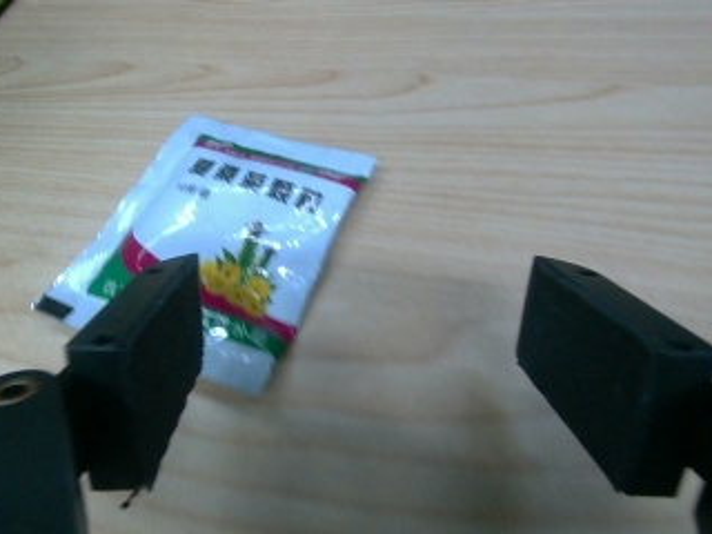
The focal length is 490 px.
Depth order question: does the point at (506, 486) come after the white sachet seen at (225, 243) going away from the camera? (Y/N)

N

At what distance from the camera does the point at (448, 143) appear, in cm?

16.2

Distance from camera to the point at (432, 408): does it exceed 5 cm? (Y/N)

Y

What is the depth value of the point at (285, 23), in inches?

7.8

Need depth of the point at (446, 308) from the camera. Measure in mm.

131

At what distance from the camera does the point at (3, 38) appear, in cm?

19.9

